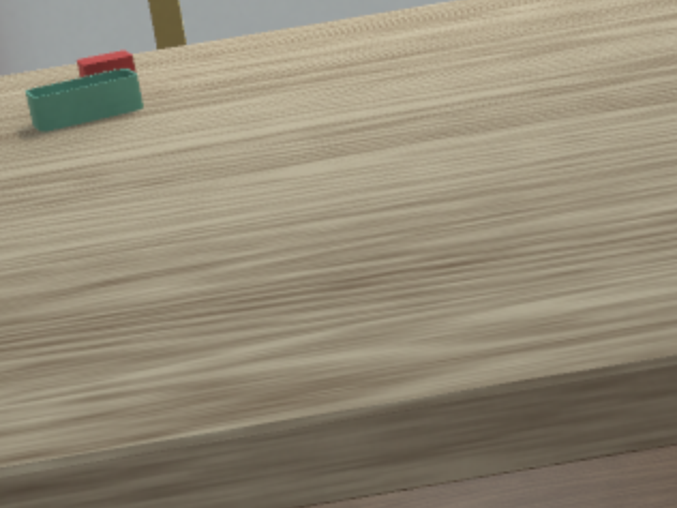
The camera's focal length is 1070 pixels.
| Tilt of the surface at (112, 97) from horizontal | 90° |
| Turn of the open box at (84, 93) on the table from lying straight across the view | 26° |
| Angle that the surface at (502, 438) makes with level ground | 90° |
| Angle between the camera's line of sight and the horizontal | 21° |
